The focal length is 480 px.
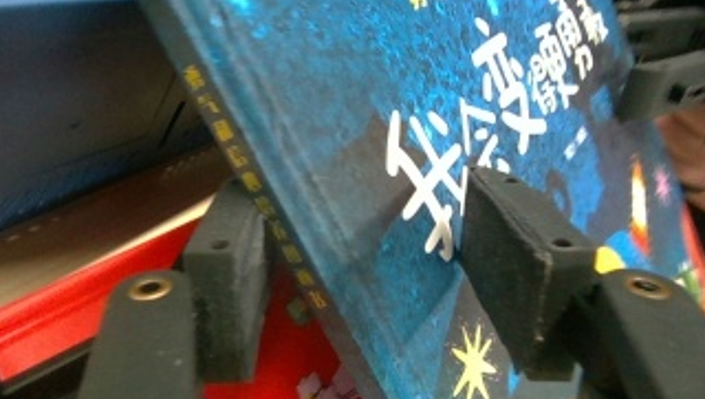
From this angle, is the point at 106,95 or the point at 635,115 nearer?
the point at 106,95

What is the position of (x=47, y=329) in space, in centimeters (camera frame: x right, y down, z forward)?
(-7.3, 3.1, 11.1)

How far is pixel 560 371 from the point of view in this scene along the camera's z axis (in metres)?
0.08

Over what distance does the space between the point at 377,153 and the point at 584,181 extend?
0.12 meters

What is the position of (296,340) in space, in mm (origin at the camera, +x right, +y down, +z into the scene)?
(-17, 42, 146)

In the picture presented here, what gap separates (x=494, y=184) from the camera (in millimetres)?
91

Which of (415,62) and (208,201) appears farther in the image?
(208,201)

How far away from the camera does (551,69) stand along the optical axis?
0.19 m

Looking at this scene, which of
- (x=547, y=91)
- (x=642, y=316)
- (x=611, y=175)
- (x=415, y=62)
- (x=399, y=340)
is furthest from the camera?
(x=611, y=175)

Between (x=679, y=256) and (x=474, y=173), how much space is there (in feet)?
0.66

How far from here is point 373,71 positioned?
96 millimetres

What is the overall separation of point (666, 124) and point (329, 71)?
27.5 cm

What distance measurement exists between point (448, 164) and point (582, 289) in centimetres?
4.6

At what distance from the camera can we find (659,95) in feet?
0.68

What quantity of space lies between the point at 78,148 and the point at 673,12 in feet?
0.95

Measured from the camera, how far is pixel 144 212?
0.18 meters

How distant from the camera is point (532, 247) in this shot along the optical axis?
72mm

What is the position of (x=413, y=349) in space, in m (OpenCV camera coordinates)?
(0.011, 0.027, 0.090)

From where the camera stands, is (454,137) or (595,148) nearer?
(454,137)

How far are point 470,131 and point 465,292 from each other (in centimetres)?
4.6

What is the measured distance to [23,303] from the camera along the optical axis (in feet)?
0.36

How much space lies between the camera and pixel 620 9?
262 millimetres

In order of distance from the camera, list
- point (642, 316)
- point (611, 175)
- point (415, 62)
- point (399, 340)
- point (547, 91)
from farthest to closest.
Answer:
point (611, 175)
point (547, 91)
point (415, 62)
point (399, 340)
point (642, 316)
